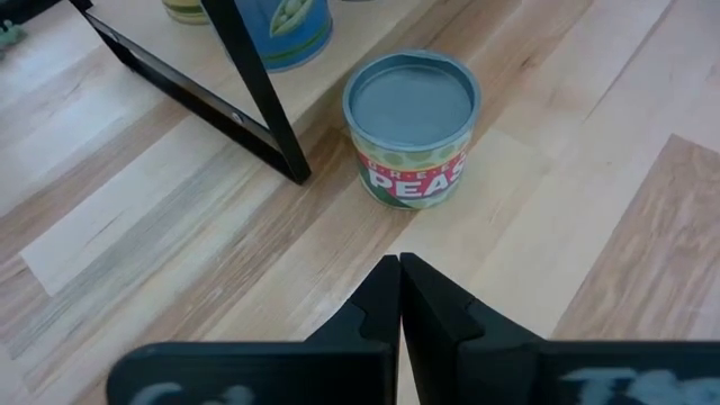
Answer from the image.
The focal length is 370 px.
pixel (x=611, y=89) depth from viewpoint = 23.1 cm
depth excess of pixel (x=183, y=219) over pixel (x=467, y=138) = 5.3 cm
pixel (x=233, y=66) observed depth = 21.1 cm
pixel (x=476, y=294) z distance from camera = 18.1 cm
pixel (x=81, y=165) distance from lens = 24.8 cm
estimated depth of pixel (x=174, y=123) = 25.8 cm
